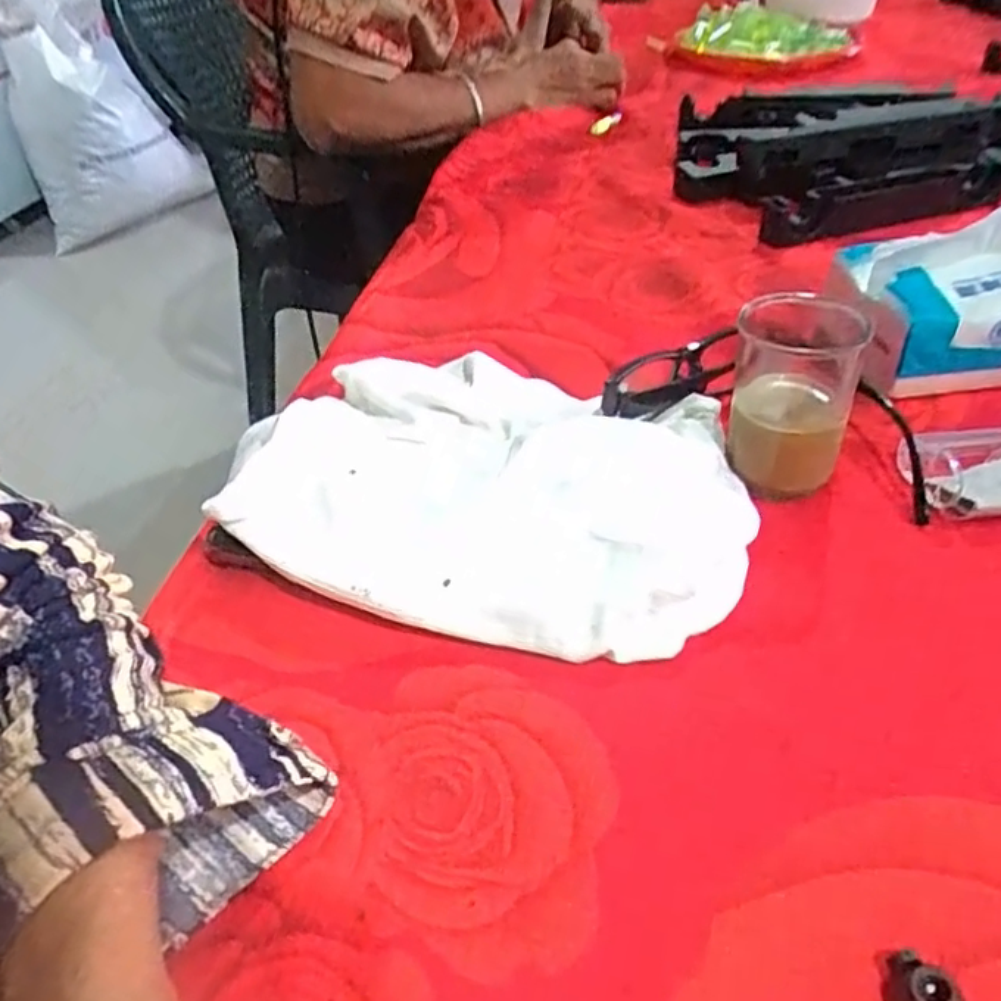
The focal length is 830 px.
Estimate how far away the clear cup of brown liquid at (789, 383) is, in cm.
37.1
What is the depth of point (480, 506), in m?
0.356
